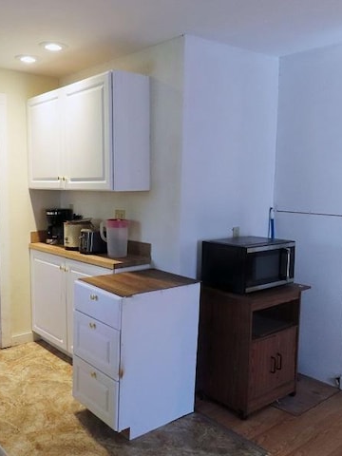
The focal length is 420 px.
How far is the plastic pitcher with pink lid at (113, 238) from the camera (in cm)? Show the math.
Endpoints: (113, 218), (113, 257)
Real span ≈ 27.2 cm
Span in the image = 257 − 218 = 39 px
Depth = focal length × real span ÷ span in the image = 420 × 27.2 ÷ 39 = 292.9 cm
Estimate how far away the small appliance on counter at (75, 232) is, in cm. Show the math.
Endpoints: (77, 219), (77, 249)
Real span ≈ 23.1 cm
Span in the image = 249 − 219 = 30 px
Depth = focal length × real span ÷ span in the image = 420 × 23.1 ÷ 30 = 323.4 cm
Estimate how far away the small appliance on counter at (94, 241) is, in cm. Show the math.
Endpoints: (79, 243), (106, 243)
Real span ≈ 19.2 cm
Span in the image = 106 − 79 = 27 px
Depth = focal length × real span ÷ span in the image = 420 × 19.2 ÷ 27 = 298.7 cm
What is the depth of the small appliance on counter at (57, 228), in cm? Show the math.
Endpoints: (59, 208), (59, 242)
Real span ≈ 29.1 cm
Span in the image = 242 − 208 = 34 px
Depth = focal length × real span ÷ span in the image = 420 × 29.1 ÷ 34 = 359.5 cm
